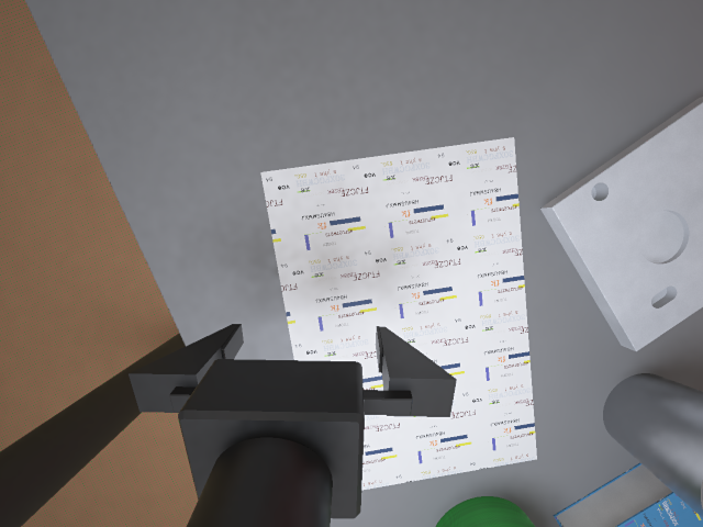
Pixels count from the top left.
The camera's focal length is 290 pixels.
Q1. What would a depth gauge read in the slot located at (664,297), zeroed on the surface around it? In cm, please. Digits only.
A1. 0.8

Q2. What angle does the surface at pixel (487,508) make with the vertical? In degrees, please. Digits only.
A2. 5

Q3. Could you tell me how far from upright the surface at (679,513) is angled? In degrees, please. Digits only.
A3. 90

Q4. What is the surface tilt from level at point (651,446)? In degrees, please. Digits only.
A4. 84

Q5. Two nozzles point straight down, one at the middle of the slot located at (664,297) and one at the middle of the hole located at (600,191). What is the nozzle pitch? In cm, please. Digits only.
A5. 11.1

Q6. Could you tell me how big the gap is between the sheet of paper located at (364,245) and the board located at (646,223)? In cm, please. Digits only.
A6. 1.8

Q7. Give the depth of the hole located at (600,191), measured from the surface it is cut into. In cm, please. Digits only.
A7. 1.2

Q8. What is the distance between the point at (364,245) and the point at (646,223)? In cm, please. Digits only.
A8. 23.8

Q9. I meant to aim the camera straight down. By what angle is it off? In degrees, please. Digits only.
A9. 7

